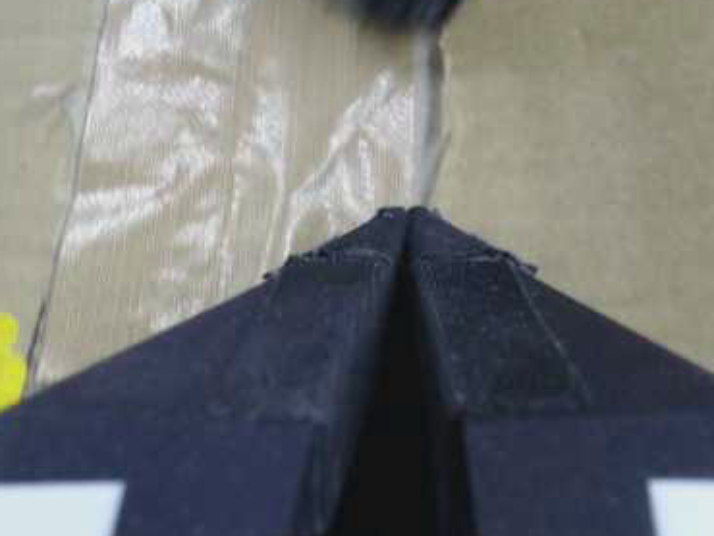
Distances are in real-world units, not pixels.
Let me check the distance from the spot at (568,268) to the spot at (22,110).
=> It's about 6.7cm.
How much farther than the spot at (707,326) is the spot at (22,110) from the camera?
=> About 2.0cm further away.
Distance of the spot at (568,268) from camera < 30cm? Return a boolean.
=> True
Is the spot at (22,64) nearer than 7cm to the camera or not? Return a boolean.
=> False
If I drew a straight line from the spot at (707,326) to the spot at (630,68), how long would it be?
=> Around 3.3cm, point to point.
So how far away from us is the spot at (630,68) in this picture?
=> 14.0cm, roughly.
